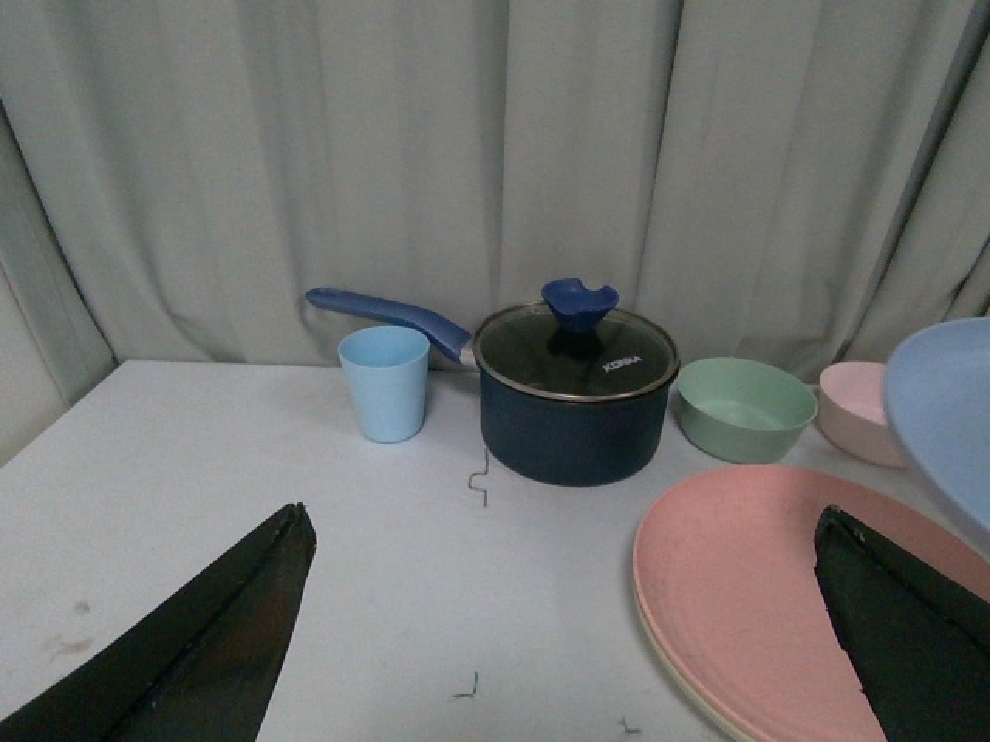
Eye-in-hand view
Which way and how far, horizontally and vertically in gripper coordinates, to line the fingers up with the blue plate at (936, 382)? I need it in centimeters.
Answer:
right by 24.7, then down by 10.9
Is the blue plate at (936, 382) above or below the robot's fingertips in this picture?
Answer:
above
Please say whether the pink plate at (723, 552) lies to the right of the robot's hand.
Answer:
yes
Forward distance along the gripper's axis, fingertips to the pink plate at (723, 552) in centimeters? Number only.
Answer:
23.0
